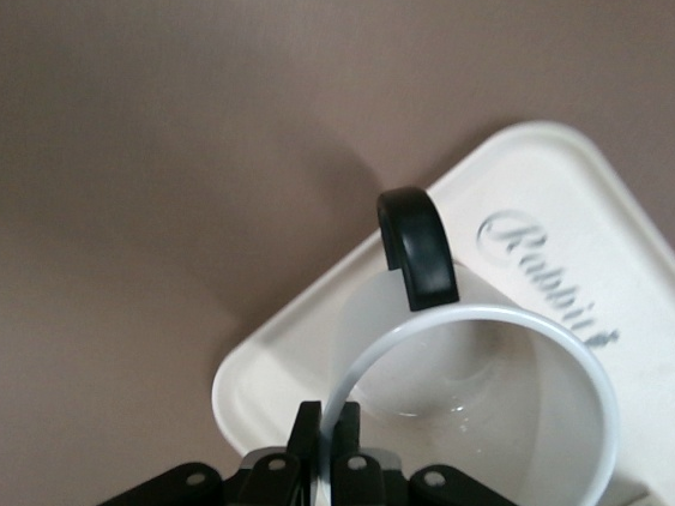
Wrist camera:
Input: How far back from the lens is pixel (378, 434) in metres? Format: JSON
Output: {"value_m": 0.209}
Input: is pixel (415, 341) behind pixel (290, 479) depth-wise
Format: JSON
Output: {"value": true}
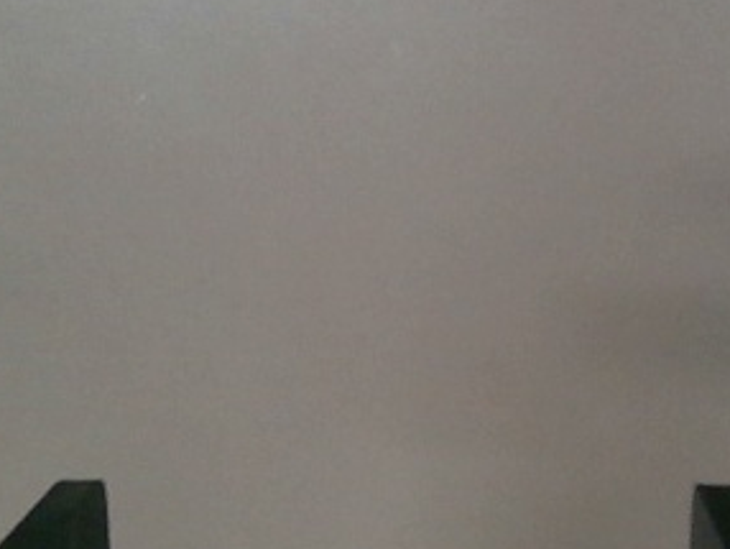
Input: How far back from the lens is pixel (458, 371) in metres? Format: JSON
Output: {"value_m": 0.638}
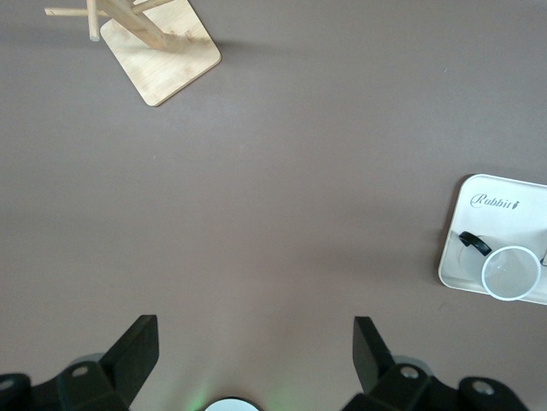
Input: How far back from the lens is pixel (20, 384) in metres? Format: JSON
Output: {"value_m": 0.098}
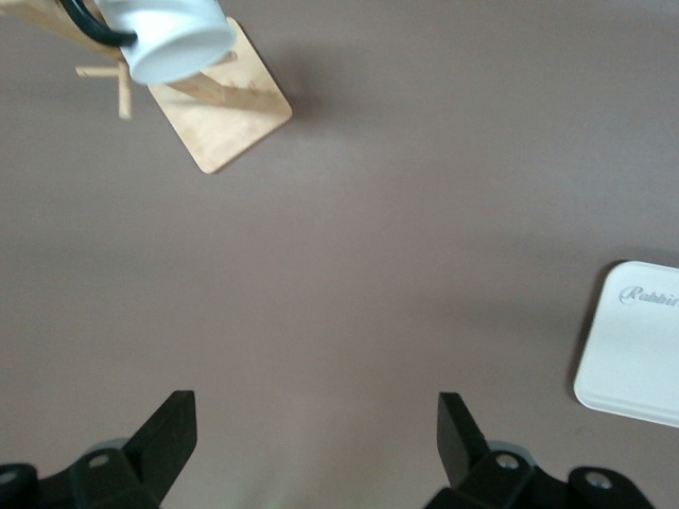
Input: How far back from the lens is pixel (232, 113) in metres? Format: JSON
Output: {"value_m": 0.585}
